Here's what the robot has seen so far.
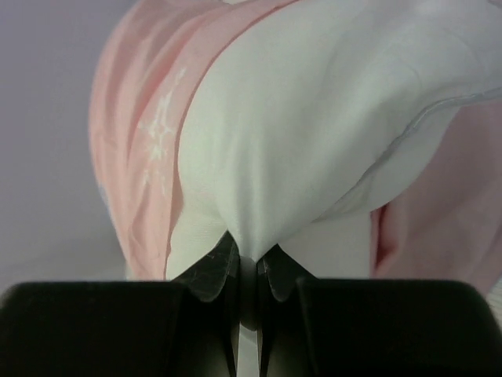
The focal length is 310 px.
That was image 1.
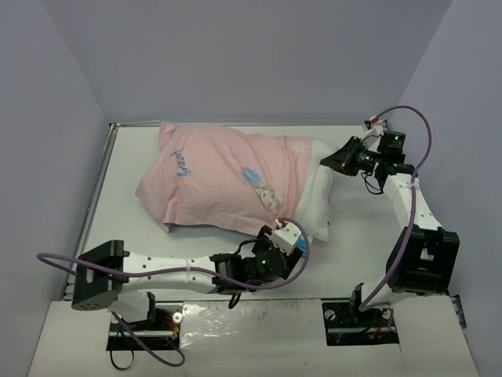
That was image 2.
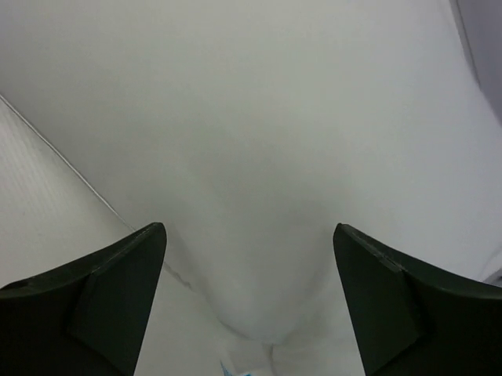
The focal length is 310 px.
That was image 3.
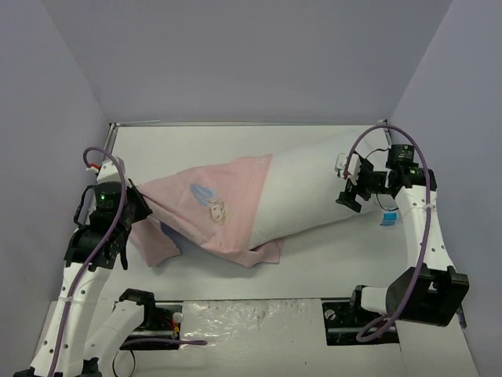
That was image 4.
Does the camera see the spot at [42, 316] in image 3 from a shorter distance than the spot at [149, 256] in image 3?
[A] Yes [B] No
[A] Yes
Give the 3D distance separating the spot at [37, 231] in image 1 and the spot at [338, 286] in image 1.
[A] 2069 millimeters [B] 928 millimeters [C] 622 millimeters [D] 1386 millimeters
[B] 928 millimeters
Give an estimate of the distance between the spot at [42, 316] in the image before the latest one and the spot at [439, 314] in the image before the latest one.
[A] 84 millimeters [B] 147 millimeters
[A] 84 millimeters
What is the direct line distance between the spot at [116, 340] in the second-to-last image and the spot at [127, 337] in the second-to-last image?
9 millimeters.
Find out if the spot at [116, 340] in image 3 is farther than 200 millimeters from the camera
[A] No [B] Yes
[A] No
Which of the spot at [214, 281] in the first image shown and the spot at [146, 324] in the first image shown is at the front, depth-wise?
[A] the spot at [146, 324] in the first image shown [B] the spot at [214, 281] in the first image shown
[A] the spot at [146, 324] in the first image shown
